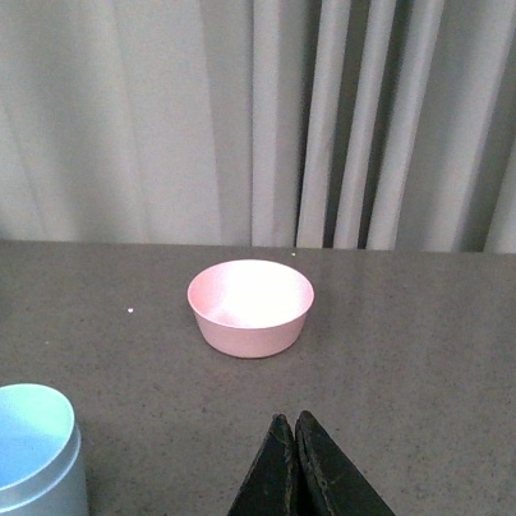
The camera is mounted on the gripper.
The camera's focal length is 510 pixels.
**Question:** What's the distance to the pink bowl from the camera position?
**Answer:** 53.8 centimetres

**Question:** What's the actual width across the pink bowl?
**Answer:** 11.1 centimetres

